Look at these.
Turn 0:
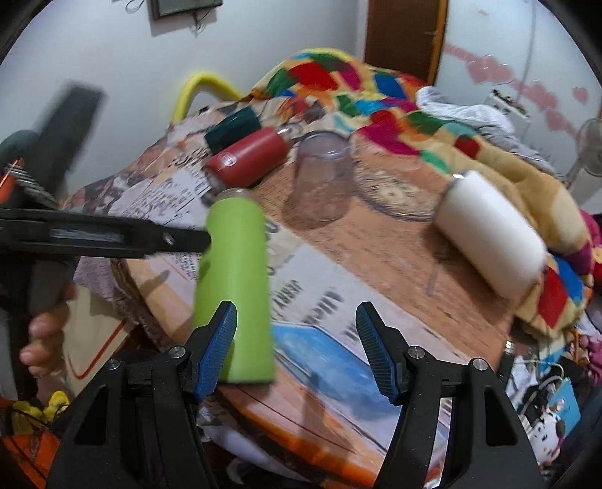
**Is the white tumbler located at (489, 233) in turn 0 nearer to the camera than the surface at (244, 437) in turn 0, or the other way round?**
the white tumbler located at (489, 233) in turn 0

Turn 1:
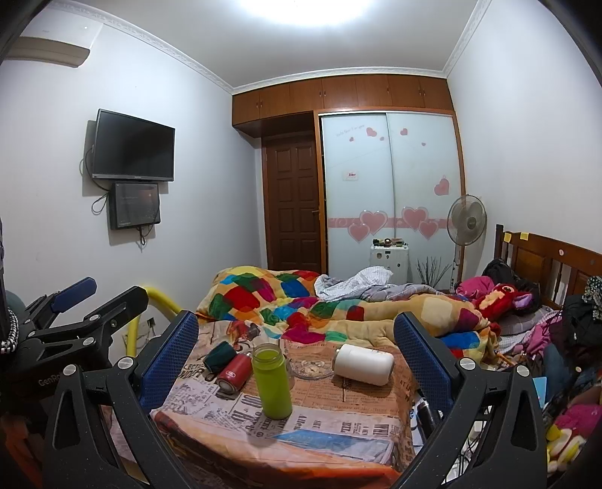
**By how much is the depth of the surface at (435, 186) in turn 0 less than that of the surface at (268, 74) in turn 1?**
1639 mm

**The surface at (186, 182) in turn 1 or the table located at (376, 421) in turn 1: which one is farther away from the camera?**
the surface at (186, 182) in turn 1

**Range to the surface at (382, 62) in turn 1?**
1687 mm

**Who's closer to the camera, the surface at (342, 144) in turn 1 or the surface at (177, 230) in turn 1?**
the surface at (177, 230) in turn 1

